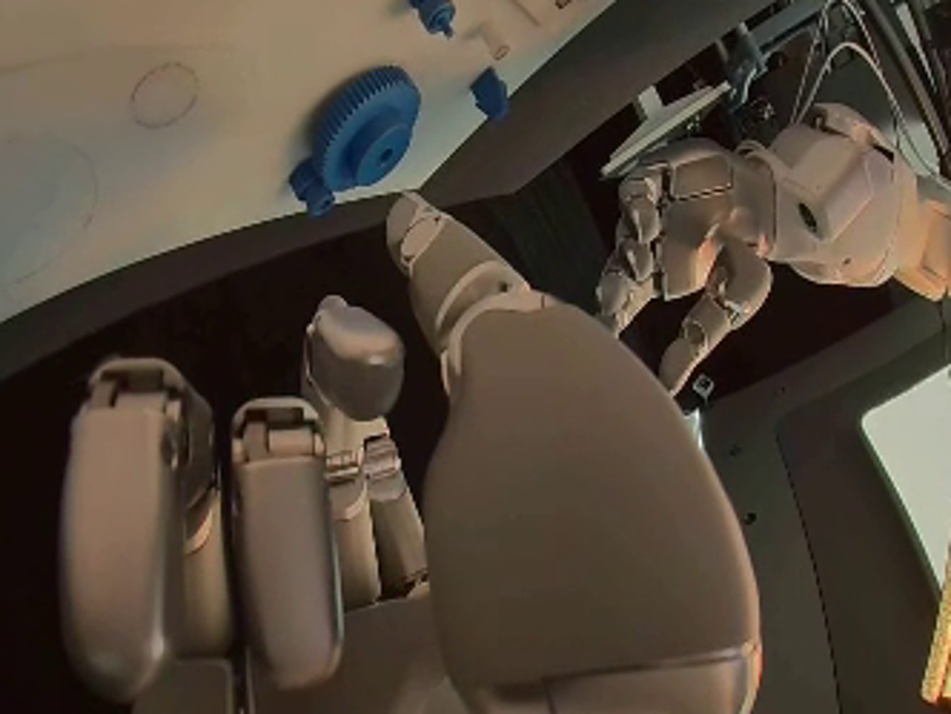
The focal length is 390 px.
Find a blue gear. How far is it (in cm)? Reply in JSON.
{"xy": [365, 133], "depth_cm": 17.0}
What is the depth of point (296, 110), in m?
0.151
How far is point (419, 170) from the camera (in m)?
0.317
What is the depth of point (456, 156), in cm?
35.4
